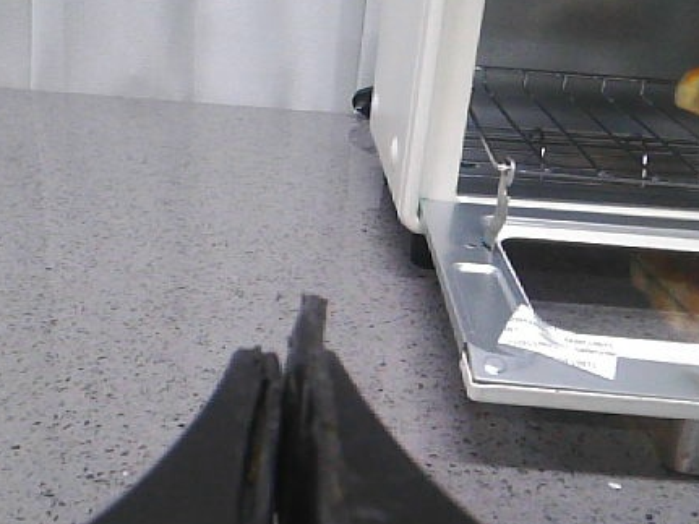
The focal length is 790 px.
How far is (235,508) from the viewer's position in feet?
0.242

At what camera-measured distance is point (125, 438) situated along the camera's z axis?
0.267 metres

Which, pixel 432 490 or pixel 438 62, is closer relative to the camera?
pixel 432 490

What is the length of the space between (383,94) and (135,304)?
0.233 m

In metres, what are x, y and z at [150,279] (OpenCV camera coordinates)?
(-0.097, 0.009, 0.382)

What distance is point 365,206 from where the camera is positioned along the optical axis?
51.3 cm

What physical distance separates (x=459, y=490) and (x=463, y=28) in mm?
206

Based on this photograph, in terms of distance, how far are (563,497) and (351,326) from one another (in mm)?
122

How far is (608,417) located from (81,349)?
20.5 centimetres

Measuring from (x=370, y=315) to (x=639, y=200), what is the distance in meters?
0.157

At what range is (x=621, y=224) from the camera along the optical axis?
0.391 m

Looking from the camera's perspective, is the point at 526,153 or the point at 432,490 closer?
the point at 432,490

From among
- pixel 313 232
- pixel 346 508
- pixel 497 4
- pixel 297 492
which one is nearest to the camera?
pixel 346 508

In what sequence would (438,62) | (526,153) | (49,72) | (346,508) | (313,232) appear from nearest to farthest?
(346,508) < (438,62) < (313,232) < (526,153) < (49,72)

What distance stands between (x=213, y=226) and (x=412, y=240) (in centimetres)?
12.0

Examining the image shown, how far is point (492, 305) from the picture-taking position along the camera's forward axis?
0.995ft

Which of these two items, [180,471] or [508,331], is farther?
[508,331]

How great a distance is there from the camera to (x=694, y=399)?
0.865 ft

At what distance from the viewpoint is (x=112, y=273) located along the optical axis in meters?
0.384

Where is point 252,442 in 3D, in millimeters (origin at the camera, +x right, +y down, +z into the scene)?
(-11, 20, 91)

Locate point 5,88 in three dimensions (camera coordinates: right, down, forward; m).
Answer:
(-0.325, -0.164, 0.730)

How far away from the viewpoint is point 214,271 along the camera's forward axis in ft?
1.303

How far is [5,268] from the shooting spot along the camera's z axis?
378 millimetres
